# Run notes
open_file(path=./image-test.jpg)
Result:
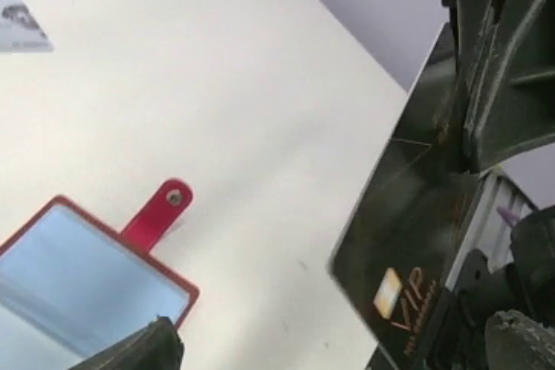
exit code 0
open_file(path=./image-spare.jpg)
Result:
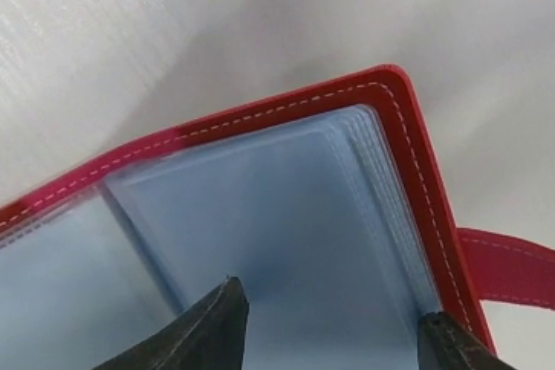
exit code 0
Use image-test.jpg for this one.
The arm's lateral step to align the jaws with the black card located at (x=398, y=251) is 1.7 cm right.
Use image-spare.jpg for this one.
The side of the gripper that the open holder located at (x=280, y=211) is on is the left.
